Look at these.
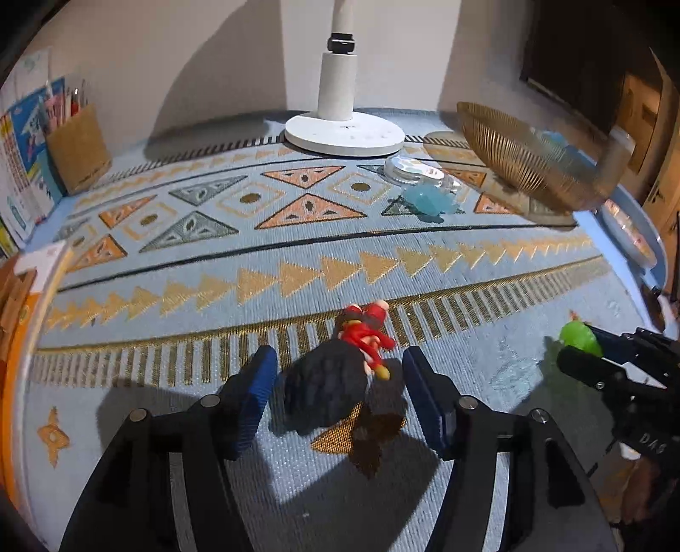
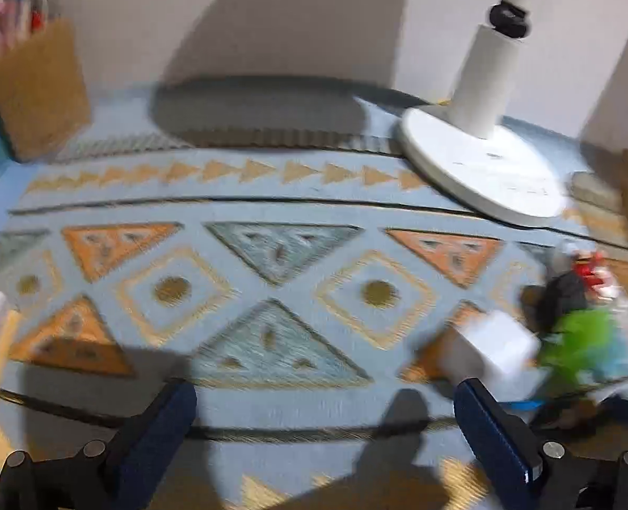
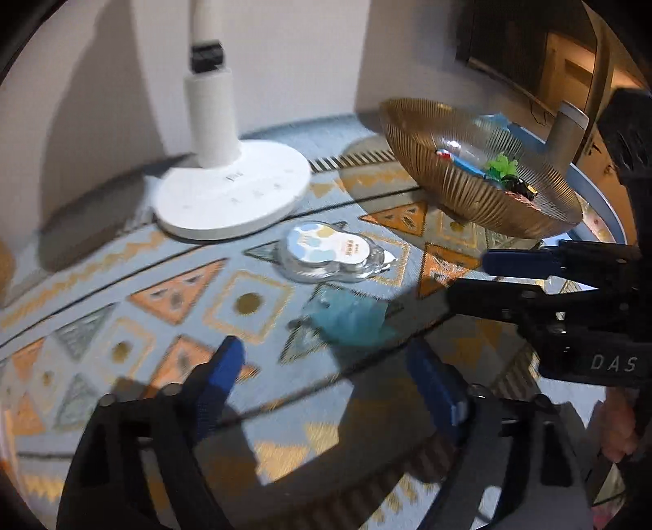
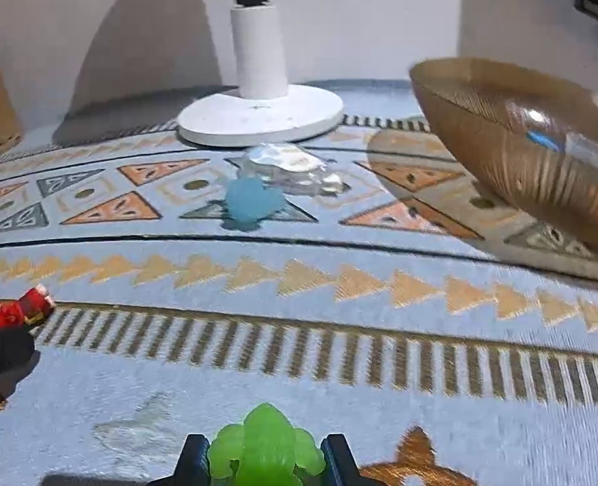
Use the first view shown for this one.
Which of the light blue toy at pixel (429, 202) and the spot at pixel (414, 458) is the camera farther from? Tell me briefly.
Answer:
I'd go with the light blue toy at pixel (429, 202).
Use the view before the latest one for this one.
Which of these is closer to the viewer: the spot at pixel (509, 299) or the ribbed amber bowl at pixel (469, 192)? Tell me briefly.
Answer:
It's the spot at pixel (509, 299).
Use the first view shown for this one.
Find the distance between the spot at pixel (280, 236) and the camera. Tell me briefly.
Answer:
Close to 179 millimetres.
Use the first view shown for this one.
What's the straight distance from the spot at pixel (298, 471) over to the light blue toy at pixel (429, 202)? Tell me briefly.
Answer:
I'd say 205 millimetres.
